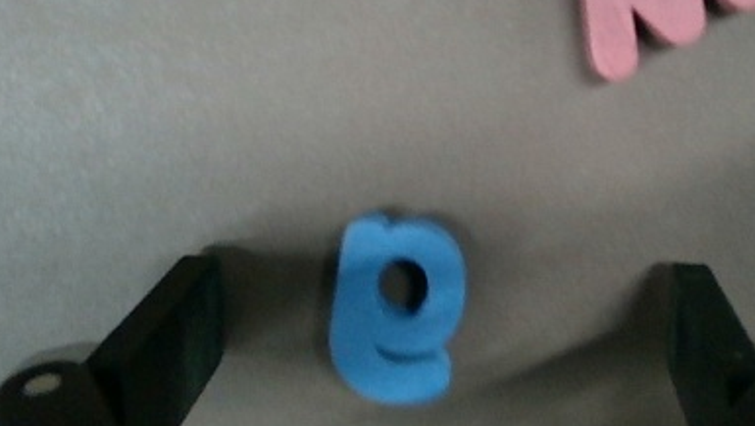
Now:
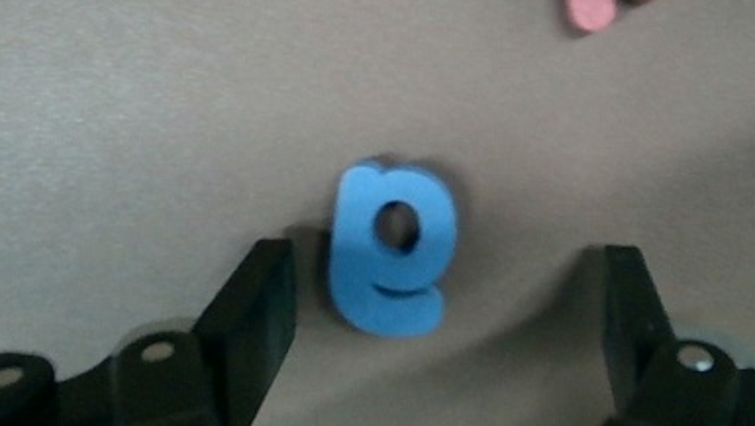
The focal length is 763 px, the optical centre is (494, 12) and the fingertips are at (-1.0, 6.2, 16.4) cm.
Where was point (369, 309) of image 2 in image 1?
[373, 374]
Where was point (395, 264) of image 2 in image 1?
[400, 326]
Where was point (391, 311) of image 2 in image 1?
[395, 376]
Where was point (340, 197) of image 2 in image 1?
[343, 253]
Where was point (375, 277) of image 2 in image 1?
[379, 340]
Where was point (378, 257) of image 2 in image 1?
[383, 319]
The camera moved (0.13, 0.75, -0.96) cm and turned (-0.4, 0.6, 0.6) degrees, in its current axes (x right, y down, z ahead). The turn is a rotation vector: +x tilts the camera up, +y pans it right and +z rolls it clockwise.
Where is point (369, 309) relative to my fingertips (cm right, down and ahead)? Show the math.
In image 1: (373, 374)
Lens distortion: small
Corrected for the turn = (373, 374) rotated by (0.4, -0.6, -0.6) degrees = (369, 369)
Shift in y = 369 - 309 = 60 px
Pixels from centre = 369 - 12 = 357 px
Depth = (focal length * move down - pixels from centre * move ahead) / shift = (763 * 0.75 - 357 * (-0.96)) / 60 = (572.25 - (-342.72)) / 60 = 914.97 / 60 = 15.2 cm
Right of the camera = (x - centre x) * depth / focal length = (369 - 494) * 15.2 / 763 = -2.5 cm
Down from the camera = (y - centre y) * depth / focal length = (309 - 12) * 15.2 / 763 = 5.9 cm
Offset = (right, down, depth) - fingertips = (-2.5, 5.9, 15.2) - (-1.0, 6.2, 16.4) = (-1.5, -0.3, -1.2) cm
Would the fingertips close on that exact spot? yes
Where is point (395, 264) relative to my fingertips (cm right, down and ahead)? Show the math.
In image 1: (400, 326)
Lens distortion: small
Corrected for the turn = (400, 326) rotated by (0.4, -0.6, -0.6) degrees = (395, 321)
Shift in y = 321 - 264 = 57 px
Pixels from centre = 321 - 12 = 309 px
Depth = (focal length * move down - pixels from centre * move ahead) / shift = (763 * 0.75 - 309 * (-0.96)) / 57 = (572.25 - (-296.64)) / 57 = 868.89 / 57 = 15.2 cm
Right of the camera = (x - centre x) * depth / focal length = (395 - 494) * 15.2 / 763 = -2.0 cm
Down from the camera = (y - centre y) * depth / focal length = (264 - 12) * 15.2 / 763 = 5.0 cm
Offset = (right, down, depth) - fingertips = (-2.0, 5.0, 15.2) - (-1.0, 6.2, 16.4) = (-1.0, -1.2, -1.2) cm
Would the fingertips close on that exact spot? maybe
